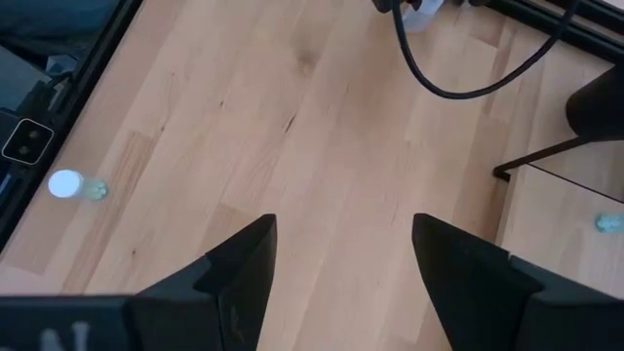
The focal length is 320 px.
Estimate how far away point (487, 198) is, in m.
0.423
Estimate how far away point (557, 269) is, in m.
0.372
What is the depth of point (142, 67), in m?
0.391
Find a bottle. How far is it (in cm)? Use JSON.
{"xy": [70, 185], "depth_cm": 30.0}
